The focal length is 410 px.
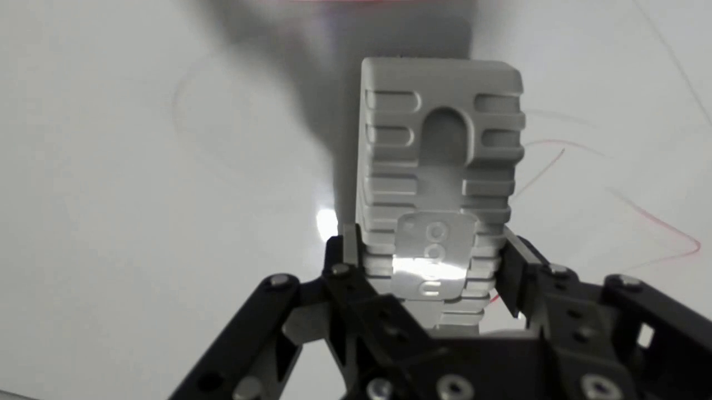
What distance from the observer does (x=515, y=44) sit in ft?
0.630

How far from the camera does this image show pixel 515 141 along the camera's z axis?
5.47 inches

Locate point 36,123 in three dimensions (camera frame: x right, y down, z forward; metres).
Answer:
(-0.154, -0.038, 0.196)

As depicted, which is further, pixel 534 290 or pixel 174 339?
pixel 174 339

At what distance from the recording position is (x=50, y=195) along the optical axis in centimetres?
21.9

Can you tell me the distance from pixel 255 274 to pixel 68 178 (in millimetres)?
115

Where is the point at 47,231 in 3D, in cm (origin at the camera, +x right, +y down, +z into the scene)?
(-17.7, 1.7, 23.2)

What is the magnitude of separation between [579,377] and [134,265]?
0.831 feet

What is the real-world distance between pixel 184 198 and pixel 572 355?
204mm

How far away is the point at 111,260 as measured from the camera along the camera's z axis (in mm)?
250

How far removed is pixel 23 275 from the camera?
0.824 ft

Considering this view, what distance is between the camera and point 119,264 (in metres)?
0.253

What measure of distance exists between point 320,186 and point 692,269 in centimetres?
27.0

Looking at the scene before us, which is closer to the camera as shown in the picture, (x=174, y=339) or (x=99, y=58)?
(x=99, y=58)

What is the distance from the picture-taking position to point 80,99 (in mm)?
191

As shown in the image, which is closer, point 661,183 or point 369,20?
point 369,20

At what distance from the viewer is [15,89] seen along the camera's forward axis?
186 mm
